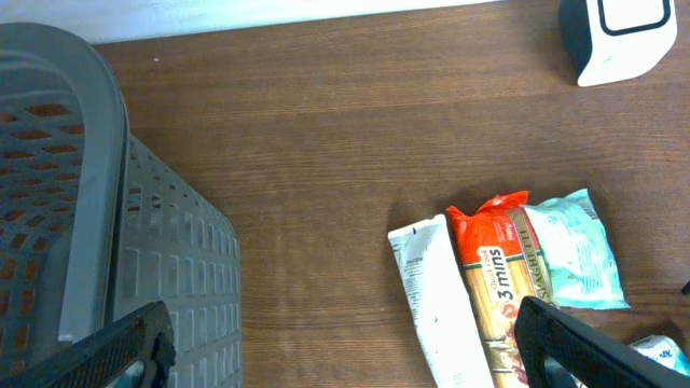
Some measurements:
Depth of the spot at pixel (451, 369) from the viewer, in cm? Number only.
33.3
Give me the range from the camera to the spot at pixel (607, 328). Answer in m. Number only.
0.365
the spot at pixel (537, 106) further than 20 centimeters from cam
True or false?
true
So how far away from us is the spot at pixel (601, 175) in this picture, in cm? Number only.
40.7
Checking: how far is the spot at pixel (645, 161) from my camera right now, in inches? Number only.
16.0
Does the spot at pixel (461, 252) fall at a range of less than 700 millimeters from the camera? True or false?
true
